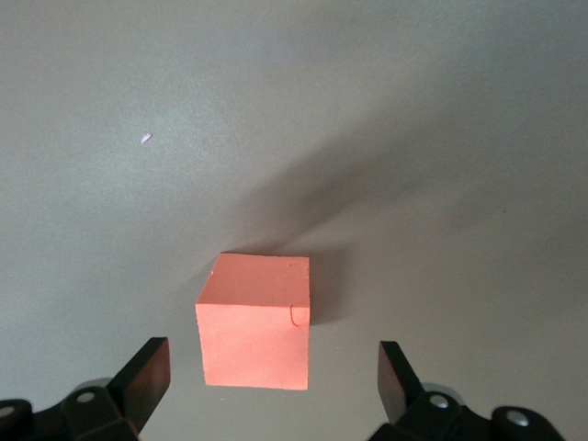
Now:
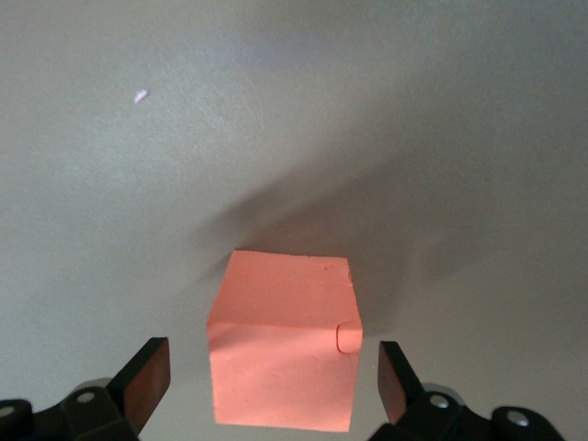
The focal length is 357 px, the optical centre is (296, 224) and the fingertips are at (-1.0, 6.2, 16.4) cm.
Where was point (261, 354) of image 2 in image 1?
[237, 327]
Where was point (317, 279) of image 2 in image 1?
[282, 273]
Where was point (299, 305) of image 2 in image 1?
[265, 291]
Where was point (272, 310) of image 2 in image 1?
[245, 295]
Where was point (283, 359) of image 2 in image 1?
[253, 331]
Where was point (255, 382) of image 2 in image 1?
[234, 350]
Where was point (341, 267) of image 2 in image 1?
[302, 264]
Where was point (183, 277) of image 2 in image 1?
[181, 276]
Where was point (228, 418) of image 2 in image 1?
[215, 380]
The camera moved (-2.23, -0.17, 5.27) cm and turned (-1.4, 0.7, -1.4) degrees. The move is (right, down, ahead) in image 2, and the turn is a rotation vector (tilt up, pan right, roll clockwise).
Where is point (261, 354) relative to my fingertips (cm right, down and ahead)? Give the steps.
Same point in image 1: (237, 327)
Lens distortion: small
Corrected for the turn = (237, 327) rotated by (1.4, -0.7, 1.4) degrees = (231, 316)
Shift in y = 316 − 354 = -38 px
Pixels from centre = 316 − 224 = 92 px
Depth = (focal length × move down − pixels from centre × move ahead) ÷ shift = (357 × (-0.17) − 92 × 5.27) ÷ (-38) = (-60.69 − 484.84) ÷ (-38) = -545.53 ÷ (-38) = 14.4 cm
Right of the camera = (x − centre x) × depth ÷ focal length = (261 − 296) × 14.4 ÷ 357 = -1.4 cm
Down from the camera = (y − centre y) × depth ÷ focal length = (354 − 224) × 14.4 ÷ 357 = 5.2 cm
Offset = (right, down, depth) − fingertips = (-1.4, 5.2, 14.4) − (-1.0, 6.2, 16.4) = (-0.4, -1.0, -2.0) cm
Between the fingers? maybe
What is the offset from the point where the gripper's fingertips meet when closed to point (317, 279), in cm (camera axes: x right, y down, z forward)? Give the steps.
Same point in image 1: (282, 273)
Lens distortion: small
Corrected for the turn = (282, 273) rotated by (1.4, -0.7, 1.4) degrees = (277, 264)
Shift in x = 277 − 317 = -40 px
Pixels from centre = 277 − 296 = -19 px
Depth = (focal length × move right − pixels from centre × move ahead) ÷ shift = (357 × (-2.23) − (-19) × 5.27) ÷ (-40) = (-796.11 − (-100.13)) ÷ (-40) = -695.98 ÷ (-40) = 17.4 cm
Right of the camera = (x − centre x) × depth ÷ focal length = (317 − 296) × 17.4 ÷ 357 = 1.0 cm
Down from the camera = (y − centre y) × depth ÷ focal length = (279 − 224) × 17.4 ÷ 357 = 2.7 cm
Offset = (right, down, depth) − fingertips = (1.0, 2.7, 17.4) − (-1.0, 6.2, 16.4) = (2.0, -3.5, 1.0) cm
Between the fingers? no
